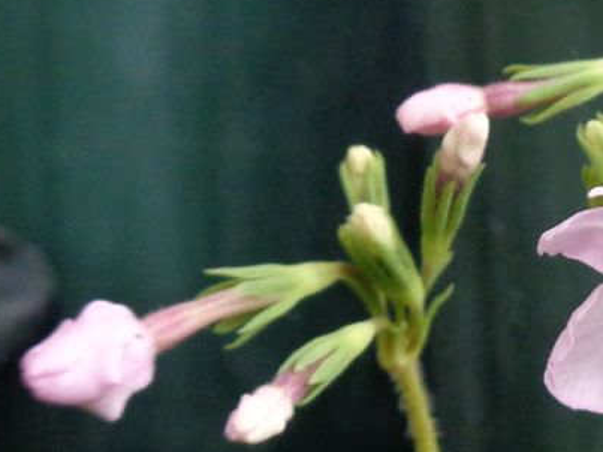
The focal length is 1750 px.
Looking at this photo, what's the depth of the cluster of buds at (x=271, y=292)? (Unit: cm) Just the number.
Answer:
15.3
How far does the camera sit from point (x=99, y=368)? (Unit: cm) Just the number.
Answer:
14.3
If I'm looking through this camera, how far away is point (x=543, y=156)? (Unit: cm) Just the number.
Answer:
21.7
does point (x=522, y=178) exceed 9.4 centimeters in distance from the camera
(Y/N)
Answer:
Y.
